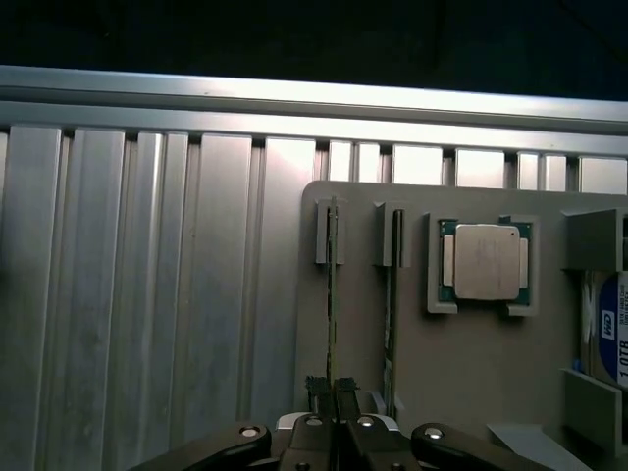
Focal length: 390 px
[request] What's the grasp width for the square silver processor?
[reply] 3.8 cm
